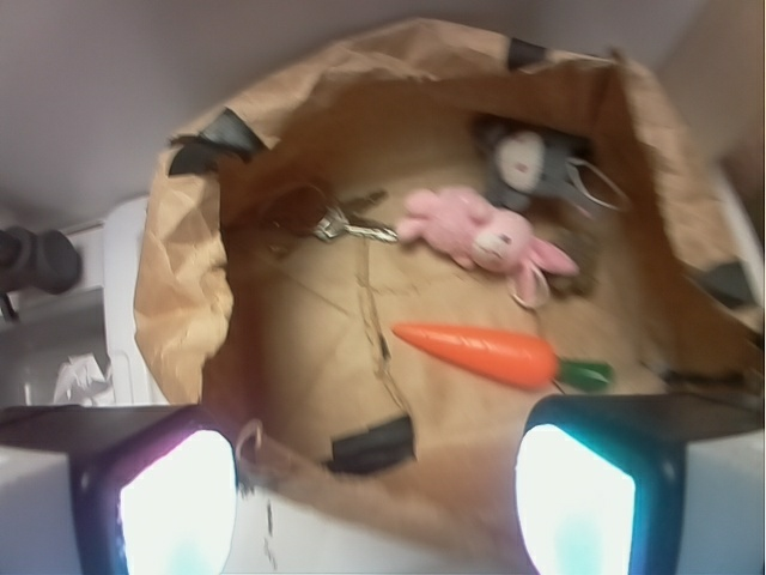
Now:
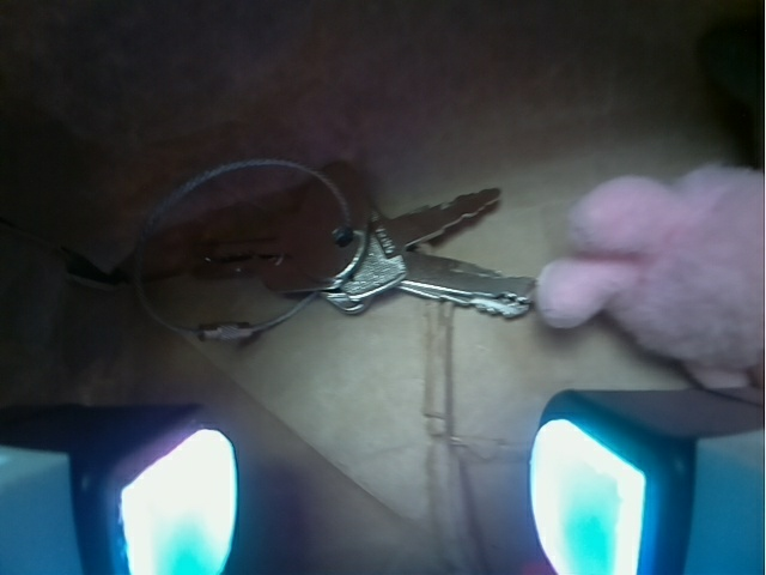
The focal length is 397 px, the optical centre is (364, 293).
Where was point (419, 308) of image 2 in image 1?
[355, 239]
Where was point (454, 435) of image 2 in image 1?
[368, 285]
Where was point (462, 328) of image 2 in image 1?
[371, 246]
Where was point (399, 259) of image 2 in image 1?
[346, 219]
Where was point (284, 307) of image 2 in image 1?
[298, 240]
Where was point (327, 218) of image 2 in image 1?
[316, 202]
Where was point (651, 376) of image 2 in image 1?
[443, 262]
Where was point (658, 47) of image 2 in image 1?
[450, 131]
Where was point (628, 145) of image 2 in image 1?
[440, 170]
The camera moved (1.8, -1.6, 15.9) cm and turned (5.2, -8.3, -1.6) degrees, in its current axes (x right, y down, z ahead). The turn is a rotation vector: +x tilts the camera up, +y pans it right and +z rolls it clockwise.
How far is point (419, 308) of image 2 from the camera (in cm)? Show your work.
In image 1: (355, 239)
Lens distortion: small
Without the rotation = (355, 239) rotated by (-5.2, 8.3, 1.6) degrees = (414, 276)
Disparity in y = 276 - 308 = -32 px
Pixels from centre = 276 - 293 = -17 px
Depth = (focal length * move down - pixels from centre * move ahead) / disparity = (397 * (-1.6) - (-17) * 15.9) / (-32) = (-635.2 - (-270.3)) / (-32) = -364.9 / (-32) = 11.4 cm
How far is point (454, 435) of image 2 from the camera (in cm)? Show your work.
In image 1: (368, 285)
Lens distortion: small
Without the rotation = (368, 285) rotated by (-5.2, 8.3, 1.6) degrees = (426, 322)
Disparity in y = 322 - 435 = -113 px
Pixels from centre = 322 - 293 = 29 px
Depth = (focal length * move down - pixels from centre * move ahead) / disparity = (397 * (-1.6) - 29 * 15.9) / (-113) = (-635.2 - 461.1) / (-113) = -1096.3 / (-113) = 9.7 cm
